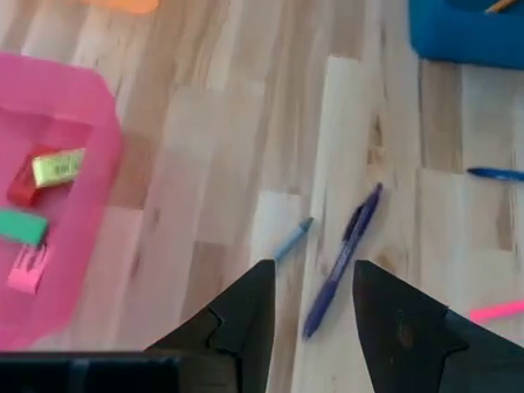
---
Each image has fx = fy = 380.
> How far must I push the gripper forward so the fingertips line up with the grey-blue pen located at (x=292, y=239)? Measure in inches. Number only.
7.3
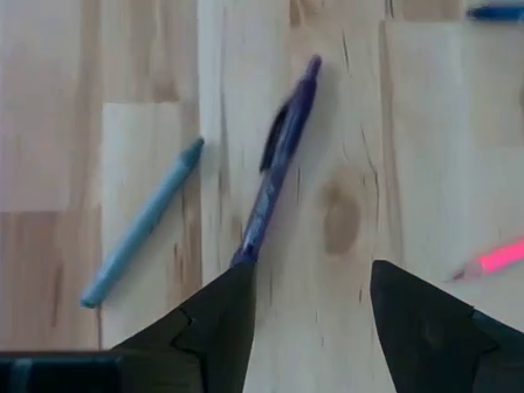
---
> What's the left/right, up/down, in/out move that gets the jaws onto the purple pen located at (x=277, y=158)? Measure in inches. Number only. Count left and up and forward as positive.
0.6, 0.8, 3.0
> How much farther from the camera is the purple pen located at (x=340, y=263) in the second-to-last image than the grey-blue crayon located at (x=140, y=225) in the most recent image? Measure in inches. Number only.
5.2
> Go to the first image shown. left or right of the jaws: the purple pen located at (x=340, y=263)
right
